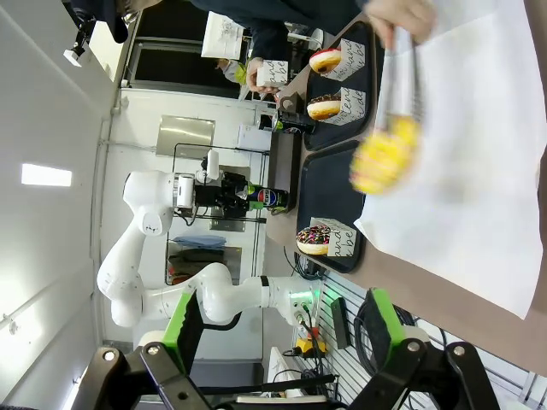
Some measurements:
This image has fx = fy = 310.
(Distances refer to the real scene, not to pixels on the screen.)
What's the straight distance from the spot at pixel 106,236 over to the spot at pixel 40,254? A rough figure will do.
roughly 1.4 metres
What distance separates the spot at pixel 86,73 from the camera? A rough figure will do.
Roughly 2.8 metres from the viewpoint.
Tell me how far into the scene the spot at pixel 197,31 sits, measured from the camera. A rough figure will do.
3.8 metres, roughly.
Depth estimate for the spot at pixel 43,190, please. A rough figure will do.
About 2.3 metres from the camera.
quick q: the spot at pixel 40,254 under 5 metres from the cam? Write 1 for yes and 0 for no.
1
